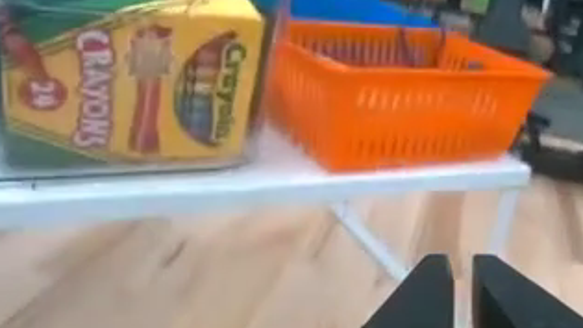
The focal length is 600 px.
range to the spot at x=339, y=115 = 297 millimetres
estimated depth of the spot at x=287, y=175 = 301 millimetres
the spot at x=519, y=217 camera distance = 600 millimetres
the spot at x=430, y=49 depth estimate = 421 millimetres
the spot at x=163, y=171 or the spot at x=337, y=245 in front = the spot at x=163, y=171
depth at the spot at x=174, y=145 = 281 millimetres
